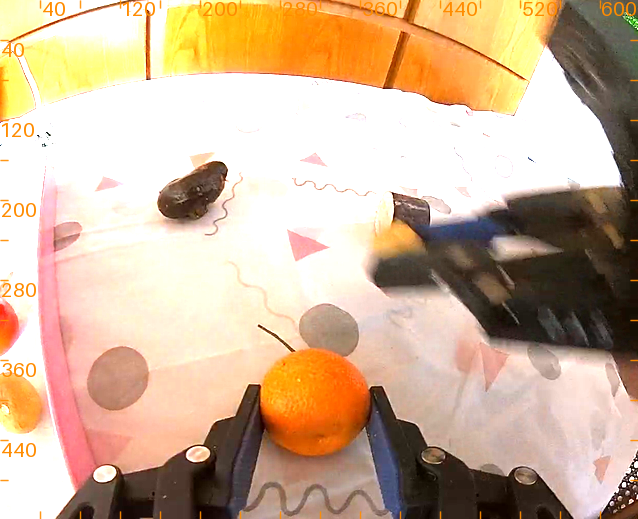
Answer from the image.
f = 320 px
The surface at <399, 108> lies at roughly 473 mm from the camera.
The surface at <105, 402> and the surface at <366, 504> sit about 116 mm from each other.
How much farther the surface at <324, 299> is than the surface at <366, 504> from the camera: 75 mm.
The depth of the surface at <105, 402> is 101 mm.
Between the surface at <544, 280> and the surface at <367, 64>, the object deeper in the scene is the surface at <367, 64>.
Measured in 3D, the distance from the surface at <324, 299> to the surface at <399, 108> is 430 mm.
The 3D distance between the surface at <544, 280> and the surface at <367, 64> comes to 518 mm.
